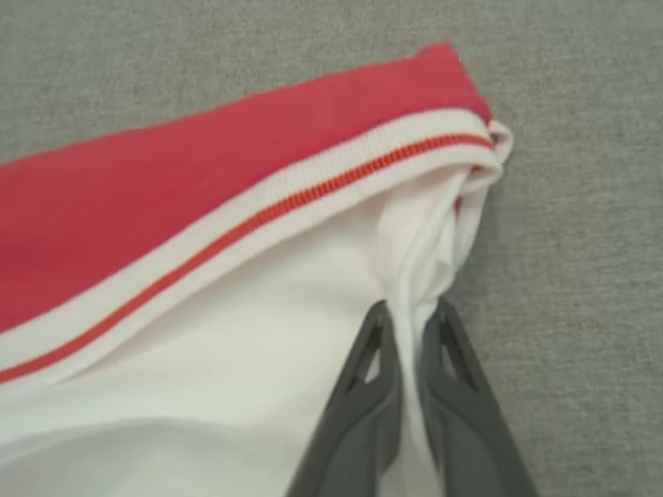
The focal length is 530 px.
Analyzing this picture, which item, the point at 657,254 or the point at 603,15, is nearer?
the point at 657,254

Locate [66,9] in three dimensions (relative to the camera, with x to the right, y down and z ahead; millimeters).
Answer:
(-94, -86, 200)

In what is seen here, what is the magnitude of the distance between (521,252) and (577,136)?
0.037 meters

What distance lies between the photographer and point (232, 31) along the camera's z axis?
0.579 ft

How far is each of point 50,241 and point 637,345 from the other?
0.485 feet

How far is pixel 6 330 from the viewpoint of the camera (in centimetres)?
13.7

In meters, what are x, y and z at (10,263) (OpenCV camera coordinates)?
(-0.084, 0.004, 0.147)

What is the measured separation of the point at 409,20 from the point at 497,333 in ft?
0.336

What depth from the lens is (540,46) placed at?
0.149m

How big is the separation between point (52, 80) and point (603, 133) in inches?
6.72

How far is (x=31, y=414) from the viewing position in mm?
122

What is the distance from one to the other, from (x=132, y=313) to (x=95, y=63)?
0.319ft

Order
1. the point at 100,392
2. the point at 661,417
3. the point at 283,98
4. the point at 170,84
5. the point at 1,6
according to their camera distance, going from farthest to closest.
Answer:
the point at 1,6, the point at 170,84, the point at 283,98, the point at 100,392, the point at 661,417

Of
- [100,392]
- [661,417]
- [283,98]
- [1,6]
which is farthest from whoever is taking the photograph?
[1,6]

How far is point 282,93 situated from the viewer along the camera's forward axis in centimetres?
15.2

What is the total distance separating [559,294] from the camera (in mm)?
116

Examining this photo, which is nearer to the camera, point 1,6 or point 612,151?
point 612,151

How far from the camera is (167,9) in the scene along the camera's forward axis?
18.8 cm

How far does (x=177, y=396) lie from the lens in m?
0.116

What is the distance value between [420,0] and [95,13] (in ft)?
0.375

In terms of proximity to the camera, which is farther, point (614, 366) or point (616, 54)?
point (616, 54)

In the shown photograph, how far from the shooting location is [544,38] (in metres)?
0.150

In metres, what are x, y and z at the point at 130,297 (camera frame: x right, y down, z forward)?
(-0.048, 0.012, 0.131)
